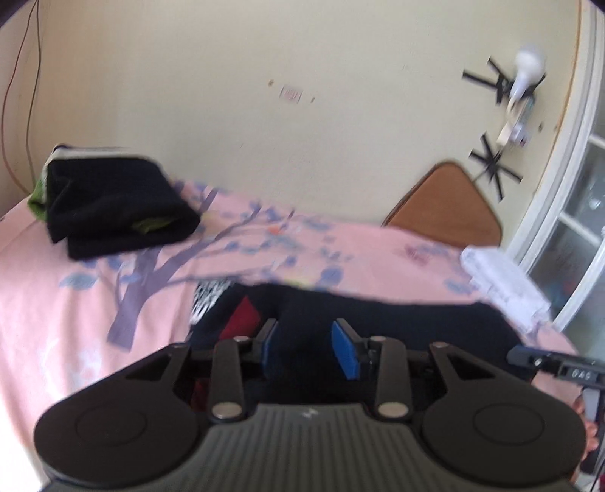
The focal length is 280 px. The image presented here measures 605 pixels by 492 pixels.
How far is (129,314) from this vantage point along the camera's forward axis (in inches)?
7.91

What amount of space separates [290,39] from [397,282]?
42.6 centimetres

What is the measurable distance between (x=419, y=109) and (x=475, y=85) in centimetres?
16.4

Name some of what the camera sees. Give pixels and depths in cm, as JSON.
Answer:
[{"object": "folded black garment", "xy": [114, 204], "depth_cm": 25.0}]

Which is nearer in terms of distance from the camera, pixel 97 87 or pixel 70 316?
pixel 70 316

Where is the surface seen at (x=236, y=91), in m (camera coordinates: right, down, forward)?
(-0.119, -0.276, 0.387)

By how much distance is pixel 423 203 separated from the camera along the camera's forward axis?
1.826ft

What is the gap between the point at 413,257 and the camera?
49.4cm

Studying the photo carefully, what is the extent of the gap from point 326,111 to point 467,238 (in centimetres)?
45.6

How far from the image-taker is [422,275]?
0.445 meters

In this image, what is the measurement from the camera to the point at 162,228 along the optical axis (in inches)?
11.80

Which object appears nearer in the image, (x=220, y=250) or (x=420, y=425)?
(x=420, y=425)

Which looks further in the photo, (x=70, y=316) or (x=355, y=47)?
(x=355, y=47)

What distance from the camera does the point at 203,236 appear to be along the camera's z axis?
34.5 cm

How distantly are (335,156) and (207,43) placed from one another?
1.006ft

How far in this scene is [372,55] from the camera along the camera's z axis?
0.385 meters

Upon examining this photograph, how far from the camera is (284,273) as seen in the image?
332 mm

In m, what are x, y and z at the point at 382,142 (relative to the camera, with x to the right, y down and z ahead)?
(0.133, -0.221, 0.480)
